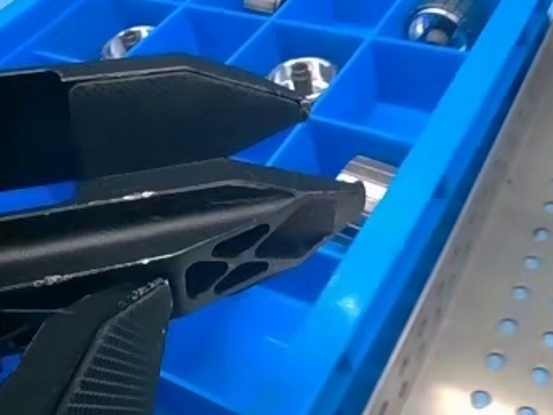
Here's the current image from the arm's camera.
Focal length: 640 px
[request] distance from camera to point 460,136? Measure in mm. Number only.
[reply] 218
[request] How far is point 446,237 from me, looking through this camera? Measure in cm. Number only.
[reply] 22.6
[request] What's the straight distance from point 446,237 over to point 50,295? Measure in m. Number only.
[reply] 0.157
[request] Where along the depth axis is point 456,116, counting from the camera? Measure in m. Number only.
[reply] 0.225
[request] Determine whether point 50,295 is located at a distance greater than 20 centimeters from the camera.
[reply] no
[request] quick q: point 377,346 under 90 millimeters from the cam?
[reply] no
